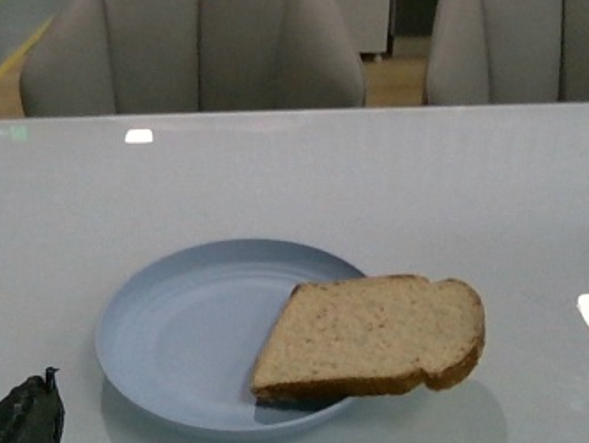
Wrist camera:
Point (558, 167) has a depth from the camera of 73.6 cm.
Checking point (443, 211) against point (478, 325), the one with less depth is point (478, 325).
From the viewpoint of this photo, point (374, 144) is 79.0 cm away.
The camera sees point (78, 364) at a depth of 47.6 cm.
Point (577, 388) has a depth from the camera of 46.2 cm.
